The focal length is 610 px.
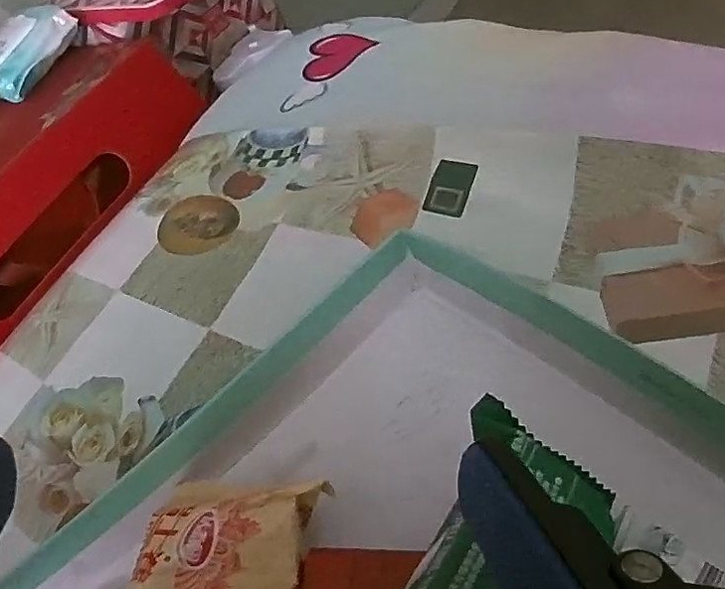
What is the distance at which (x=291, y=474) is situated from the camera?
0.20 meters

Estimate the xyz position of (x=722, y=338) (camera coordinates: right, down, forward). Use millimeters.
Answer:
(125, 16, 184)

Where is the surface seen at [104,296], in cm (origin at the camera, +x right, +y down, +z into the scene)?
(-13.1, 0.2, 29.4)

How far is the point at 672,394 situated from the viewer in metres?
0.16

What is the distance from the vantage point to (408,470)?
0.638ft

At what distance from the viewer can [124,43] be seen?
0.45m

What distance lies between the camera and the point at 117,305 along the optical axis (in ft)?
0.95

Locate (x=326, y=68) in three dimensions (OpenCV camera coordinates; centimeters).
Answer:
(-1.9, -14.1, 36.6)

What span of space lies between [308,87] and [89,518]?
0.27 m

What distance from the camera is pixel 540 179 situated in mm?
237

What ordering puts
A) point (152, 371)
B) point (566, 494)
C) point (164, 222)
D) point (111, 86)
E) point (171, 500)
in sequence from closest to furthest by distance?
1. point (566, 494)
2. point (171, 500)
3. point (152, 371)
4. point (164, 222)
5. point (111, 86)

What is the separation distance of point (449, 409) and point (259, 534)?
7.8cm

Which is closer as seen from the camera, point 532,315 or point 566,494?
point 566,494

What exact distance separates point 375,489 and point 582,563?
0.12m

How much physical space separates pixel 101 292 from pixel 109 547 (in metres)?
0.15

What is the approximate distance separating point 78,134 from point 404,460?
1.105 feet

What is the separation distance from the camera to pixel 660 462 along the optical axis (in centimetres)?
16.8

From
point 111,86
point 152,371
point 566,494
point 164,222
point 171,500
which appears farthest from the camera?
point 111,86

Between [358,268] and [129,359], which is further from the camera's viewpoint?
[129,359]

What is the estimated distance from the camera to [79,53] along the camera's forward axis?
18.58 inches

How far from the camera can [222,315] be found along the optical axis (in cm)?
26.7

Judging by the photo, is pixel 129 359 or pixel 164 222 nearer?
pixel 129 359

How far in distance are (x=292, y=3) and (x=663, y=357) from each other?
0.87 m
